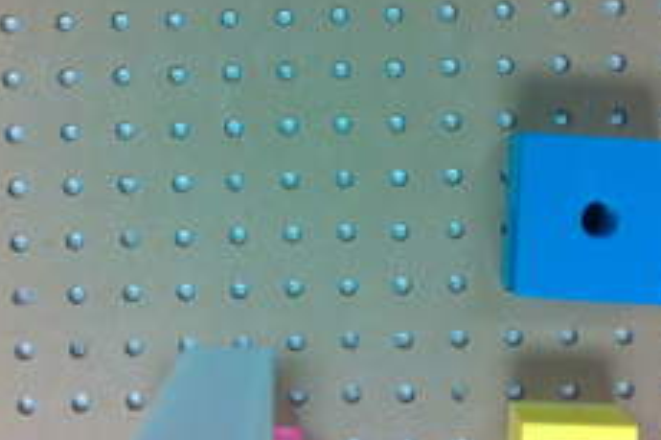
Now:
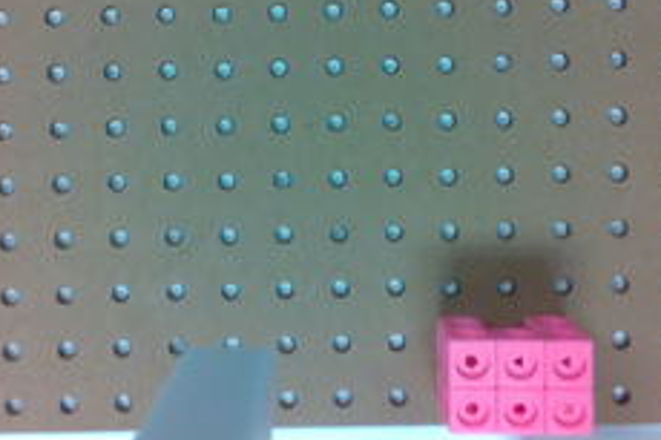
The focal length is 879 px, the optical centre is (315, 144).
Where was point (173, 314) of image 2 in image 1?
out of view
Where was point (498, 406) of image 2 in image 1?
out of view
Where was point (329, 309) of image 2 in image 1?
[70, 422]
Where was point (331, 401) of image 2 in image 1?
out of view
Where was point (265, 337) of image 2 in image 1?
out of view
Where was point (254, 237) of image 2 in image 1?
out of view
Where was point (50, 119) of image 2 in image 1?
out of view
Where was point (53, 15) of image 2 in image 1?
out of view
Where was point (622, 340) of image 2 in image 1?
out of view
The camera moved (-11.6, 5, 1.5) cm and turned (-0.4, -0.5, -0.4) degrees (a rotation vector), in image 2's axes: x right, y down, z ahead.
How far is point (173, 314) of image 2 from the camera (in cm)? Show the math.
In image 1: out of view, so can't triangulate
Estimated depth ≈ 39.5 cm
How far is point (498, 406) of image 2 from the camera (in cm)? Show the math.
In image 1: out of view, so can't triangulate
Estimated depth ≈ 35.4 cm
